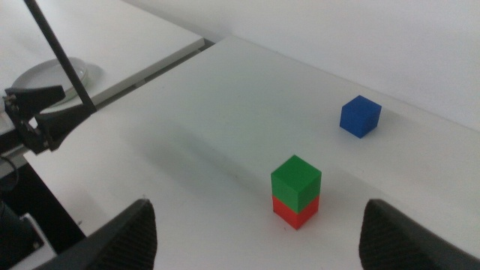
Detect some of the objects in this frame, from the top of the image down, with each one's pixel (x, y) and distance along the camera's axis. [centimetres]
1. blue cube: [359, 116]; 60.1 cm
2. green cube: [296, 183]; 44.6 cm

